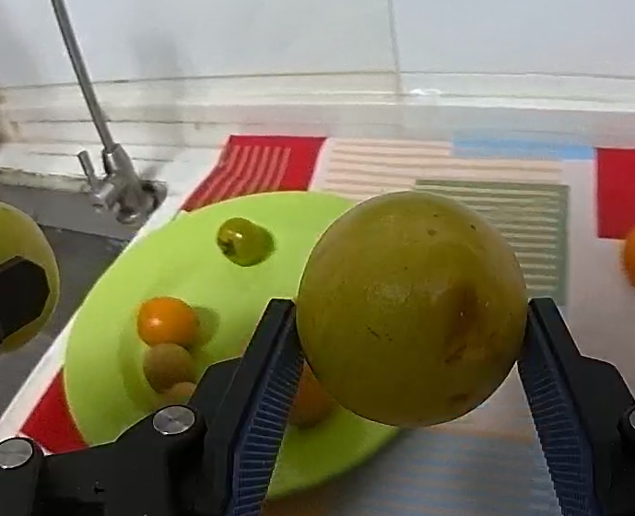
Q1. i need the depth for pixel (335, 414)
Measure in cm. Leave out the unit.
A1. 26.2

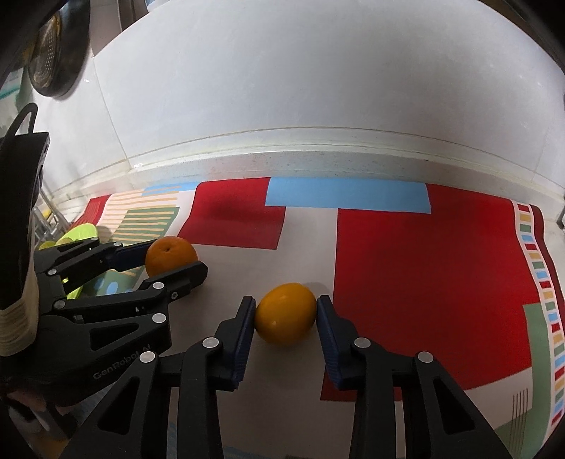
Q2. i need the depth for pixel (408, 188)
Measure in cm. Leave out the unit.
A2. 18.0

